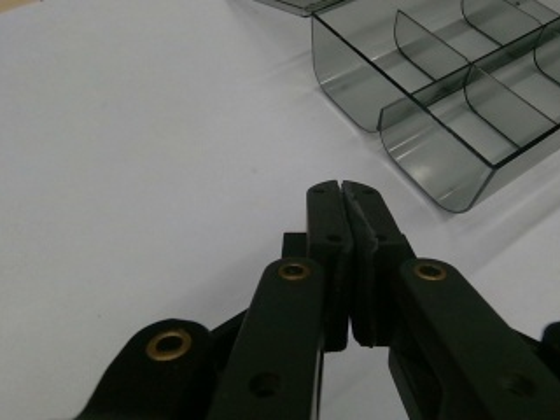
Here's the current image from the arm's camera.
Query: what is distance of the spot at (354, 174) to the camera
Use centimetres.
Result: Approximately 19.4 cm
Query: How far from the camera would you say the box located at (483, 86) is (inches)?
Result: Approximately 7.6 in
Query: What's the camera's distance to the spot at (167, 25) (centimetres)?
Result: Approximately 27.2 cm
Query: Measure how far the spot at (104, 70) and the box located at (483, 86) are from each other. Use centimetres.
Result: Approximately 22.8 cm
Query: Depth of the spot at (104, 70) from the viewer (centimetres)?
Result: Approximately 25.1 cm
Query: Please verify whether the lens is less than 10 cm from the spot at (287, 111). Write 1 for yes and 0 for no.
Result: 0
